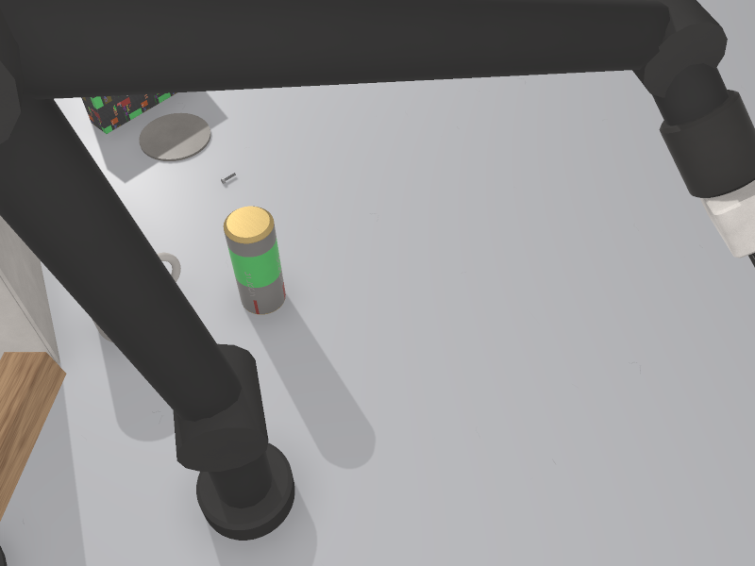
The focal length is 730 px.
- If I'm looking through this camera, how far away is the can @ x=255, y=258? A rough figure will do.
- about 77 cm
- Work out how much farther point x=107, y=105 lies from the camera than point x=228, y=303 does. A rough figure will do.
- about 16 cm
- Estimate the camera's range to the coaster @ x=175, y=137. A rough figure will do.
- about 104 cm
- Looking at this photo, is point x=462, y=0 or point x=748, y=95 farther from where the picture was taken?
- point x=748, y=95
